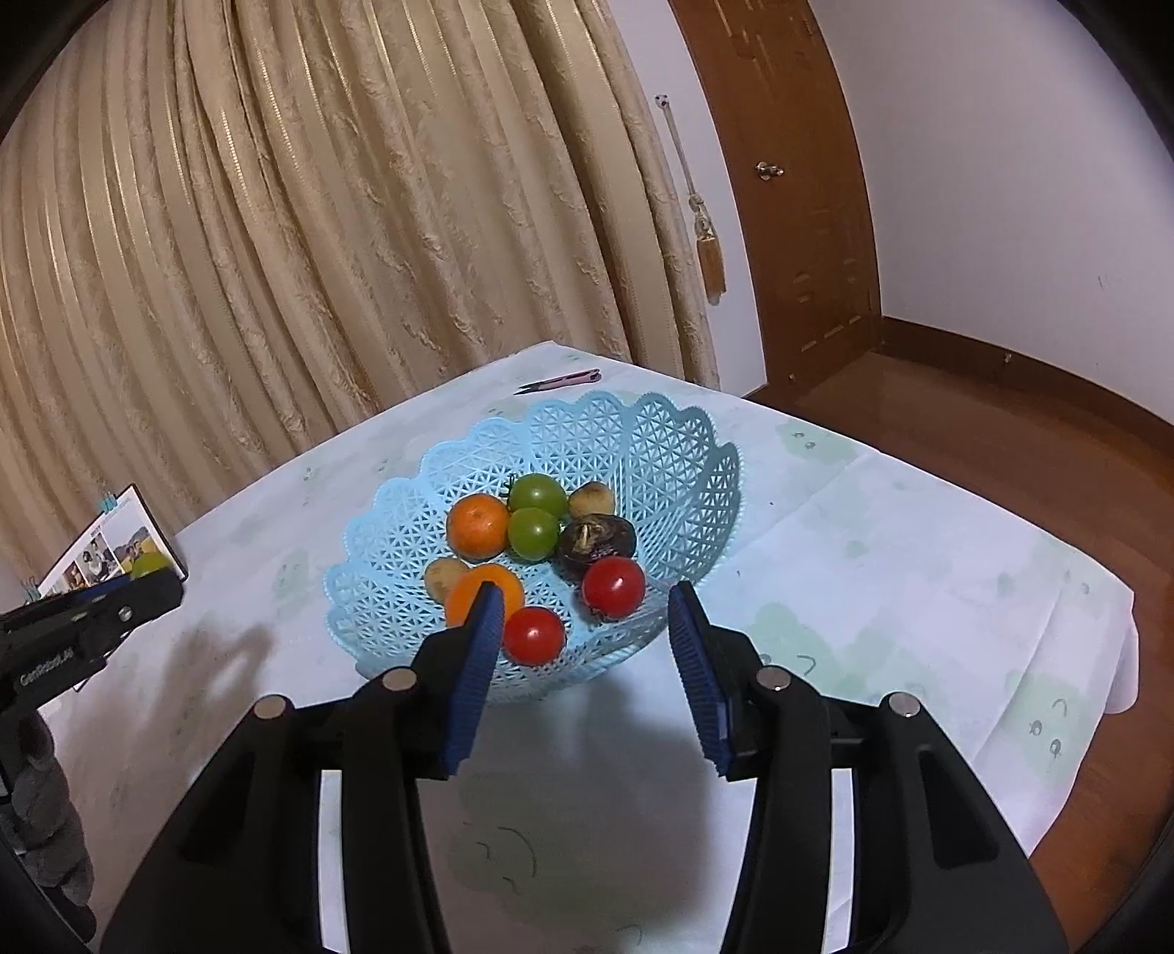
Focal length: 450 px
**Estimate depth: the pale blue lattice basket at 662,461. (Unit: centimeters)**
25.5 centimeters

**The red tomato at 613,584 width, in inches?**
1.1 inches

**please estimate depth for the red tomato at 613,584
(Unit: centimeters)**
19.1 centimeters

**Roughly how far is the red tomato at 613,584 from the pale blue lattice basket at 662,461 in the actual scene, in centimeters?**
9.1 centimeters

